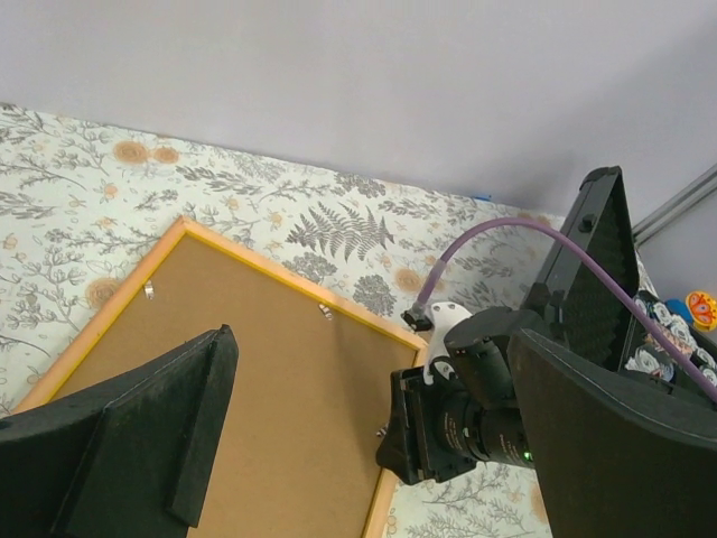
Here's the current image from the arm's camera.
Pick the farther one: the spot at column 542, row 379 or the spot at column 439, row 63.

the spot at column 439, row 63

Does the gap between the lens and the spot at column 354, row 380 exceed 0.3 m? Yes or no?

yes

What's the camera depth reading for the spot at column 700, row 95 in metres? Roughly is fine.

around 0.67 m

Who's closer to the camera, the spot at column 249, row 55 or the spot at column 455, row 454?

the spot at column 455, row 454

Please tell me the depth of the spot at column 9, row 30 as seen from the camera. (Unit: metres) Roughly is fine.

around 0.51 m

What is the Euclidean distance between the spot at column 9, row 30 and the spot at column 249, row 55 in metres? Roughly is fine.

around 0.24 m

